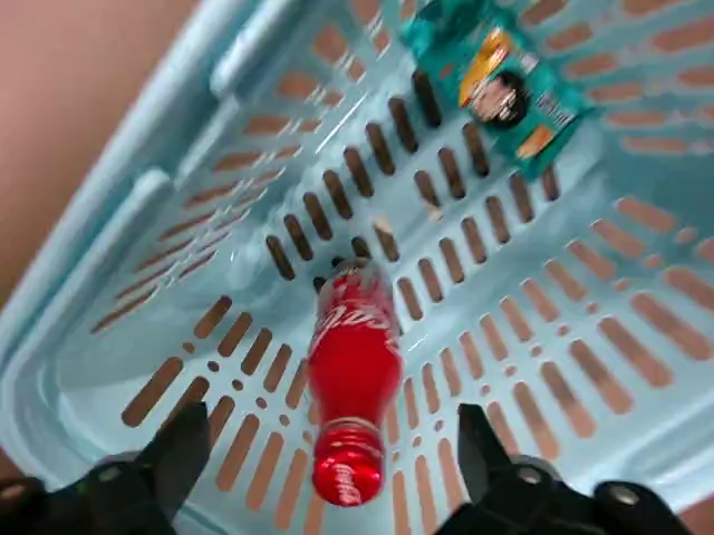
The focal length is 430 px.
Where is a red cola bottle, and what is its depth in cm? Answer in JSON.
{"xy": [351, 407], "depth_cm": 18.0}
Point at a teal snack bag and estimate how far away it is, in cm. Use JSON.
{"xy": [497, 78], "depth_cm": 24.7}
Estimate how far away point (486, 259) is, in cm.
31.8
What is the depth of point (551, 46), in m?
0.23
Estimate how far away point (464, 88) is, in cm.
25.2
